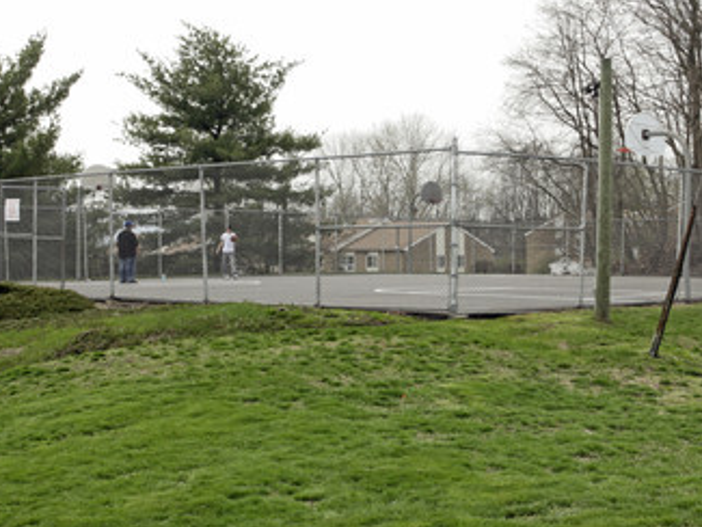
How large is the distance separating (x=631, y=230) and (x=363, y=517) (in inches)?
554

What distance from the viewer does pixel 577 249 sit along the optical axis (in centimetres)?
1614

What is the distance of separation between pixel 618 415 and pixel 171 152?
32529 millimetres

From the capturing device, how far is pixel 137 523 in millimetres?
6096

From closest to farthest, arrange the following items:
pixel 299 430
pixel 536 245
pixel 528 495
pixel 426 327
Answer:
pixel 528 495
pixel 299 430
pixel 426 327
pixel 536 245

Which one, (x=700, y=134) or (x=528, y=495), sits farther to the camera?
(x=700, y=134)

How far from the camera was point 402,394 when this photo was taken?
9.74m

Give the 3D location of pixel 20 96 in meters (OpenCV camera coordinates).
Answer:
(-12.42, -6.34, 38.03)

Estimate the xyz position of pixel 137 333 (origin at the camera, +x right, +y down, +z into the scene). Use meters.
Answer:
(-2.82, 0.93, 13.32)

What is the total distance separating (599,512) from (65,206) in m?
17.9

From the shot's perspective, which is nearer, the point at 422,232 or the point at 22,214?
the point at 422,232

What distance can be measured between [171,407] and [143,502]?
9.17 ft

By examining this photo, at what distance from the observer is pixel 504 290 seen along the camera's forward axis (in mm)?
15656

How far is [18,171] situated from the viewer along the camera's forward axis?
36622mm

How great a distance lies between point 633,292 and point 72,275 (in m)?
12.1

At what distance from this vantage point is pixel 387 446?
7.72m

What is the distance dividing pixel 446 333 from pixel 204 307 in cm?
431

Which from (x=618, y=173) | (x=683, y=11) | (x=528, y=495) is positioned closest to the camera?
(x=528, y=495)

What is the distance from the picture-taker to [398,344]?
1195 cm

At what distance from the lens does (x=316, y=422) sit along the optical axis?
27.9ft

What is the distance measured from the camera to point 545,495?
246 inches

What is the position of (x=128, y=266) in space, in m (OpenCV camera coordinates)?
(-4.37, 0.06, 19.80)

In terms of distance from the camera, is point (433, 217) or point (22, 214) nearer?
point (433, 217)
